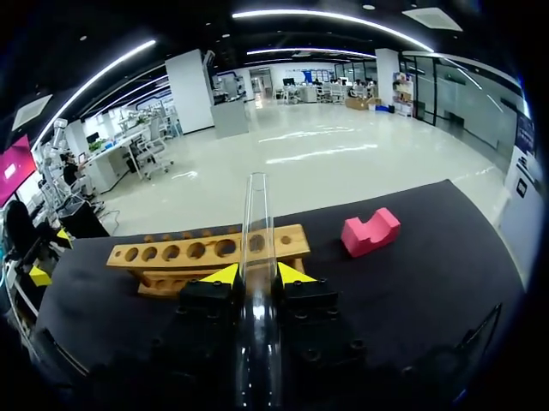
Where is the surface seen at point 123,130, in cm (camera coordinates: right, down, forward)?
(-364.6, -179.8, 340.5)

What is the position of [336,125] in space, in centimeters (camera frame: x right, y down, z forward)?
(154.7, -157.3, 339.2)

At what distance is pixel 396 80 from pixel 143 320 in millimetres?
7203

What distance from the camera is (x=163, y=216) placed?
167.8 cm

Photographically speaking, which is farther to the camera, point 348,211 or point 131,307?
point 348,211

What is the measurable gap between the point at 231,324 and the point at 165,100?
638.3 centimetres

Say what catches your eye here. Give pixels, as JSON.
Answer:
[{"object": "test tube", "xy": [258, 248]}]

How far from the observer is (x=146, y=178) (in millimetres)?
2607

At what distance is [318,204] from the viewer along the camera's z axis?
60.68 inches

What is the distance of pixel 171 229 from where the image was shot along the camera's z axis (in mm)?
1506

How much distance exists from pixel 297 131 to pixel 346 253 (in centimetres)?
342.6

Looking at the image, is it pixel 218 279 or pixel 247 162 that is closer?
pixel 218 279

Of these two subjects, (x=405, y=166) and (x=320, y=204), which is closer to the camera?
(x=320, y=204)

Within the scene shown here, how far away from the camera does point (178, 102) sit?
13.555 feet

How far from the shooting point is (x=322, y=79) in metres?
5.457

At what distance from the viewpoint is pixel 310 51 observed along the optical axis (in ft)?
15.820

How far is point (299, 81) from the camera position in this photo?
5.567 m

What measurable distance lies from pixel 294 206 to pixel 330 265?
135.6cm
